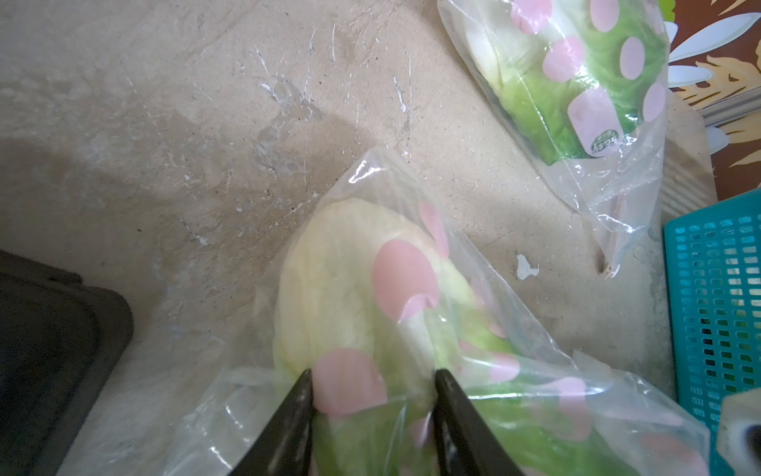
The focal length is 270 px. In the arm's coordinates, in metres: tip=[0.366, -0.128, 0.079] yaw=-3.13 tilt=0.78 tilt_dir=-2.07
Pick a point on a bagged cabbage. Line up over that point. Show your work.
Bagged cabbage: at (566, 62)
Going straight down, the gripper lands at: (379, 386)
Offset right in the picture ≈ 0.140 m
Offset up in the picture ≈ 0.174 m
Picture right, in the arm's axes = (cos(yaw), sin(yaw)) = (cos(-3.13), sin(-3.13)) = (-1.000, -0.012)
Picture up, in the arm's axes = (-sin(yaw), cos(yaw)) = (0.012, -1.000)
Move = offset right · picture right + offset up · picture up = 0.140 · (-1.000, -0.012) + 0.174 · (0.012, -1.000) = (-0.138, -0.176) m
New position = tip + move = (0.366, -0.128) + (-0.138, -0.176) = (0.228, -0.304) m
Length of the move = √((-0.138)² + (-0.176)²) = 0.224 m
Lined up before the move (within 0.02 m)? 0.224 ≥ 0.02, so no
